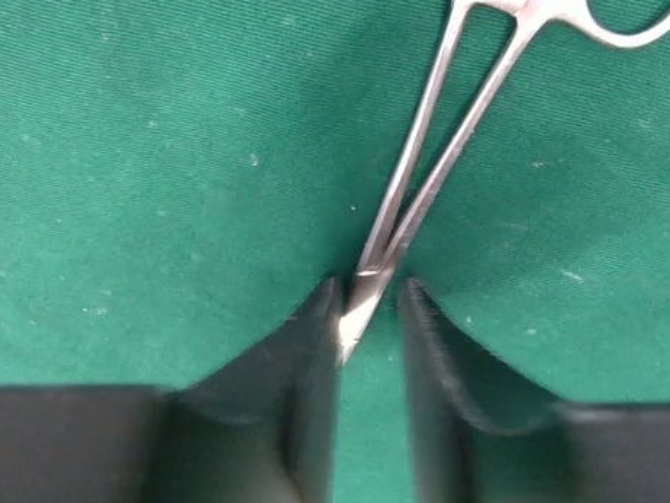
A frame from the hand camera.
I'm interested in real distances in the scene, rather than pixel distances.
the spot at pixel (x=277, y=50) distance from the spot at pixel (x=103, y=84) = 1.5 inches
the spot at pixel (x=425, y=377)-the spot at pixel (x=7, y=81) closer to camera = the spot at pixel (x=425, y=377)
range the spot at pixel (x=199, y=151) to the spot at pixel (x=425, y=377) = 2.8 inches
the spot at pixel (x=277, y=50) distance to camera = 4.5 inches
